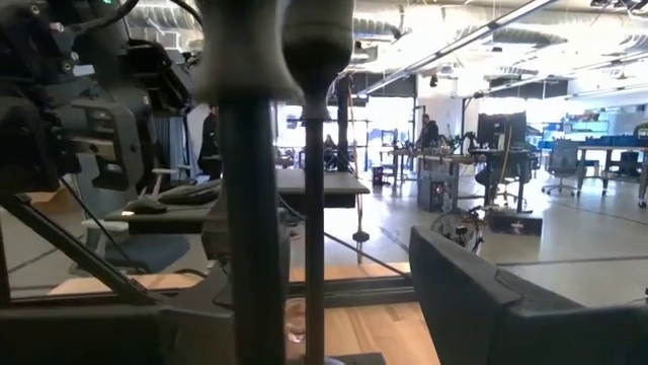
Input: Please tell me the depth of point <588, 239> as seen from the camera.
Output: 349.4 cm.
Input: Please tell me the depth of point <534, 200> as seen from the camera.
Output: 485.9 cm.
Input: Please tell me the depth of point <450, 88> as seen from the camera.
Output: 493.0 cm.
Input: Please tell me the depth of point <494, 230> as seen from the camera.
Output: 384.2 cm.
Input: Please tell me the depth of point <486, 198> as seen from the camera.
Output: 423.0 cm.
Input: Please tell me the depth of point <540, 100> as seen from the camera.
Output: 483.0 cm.
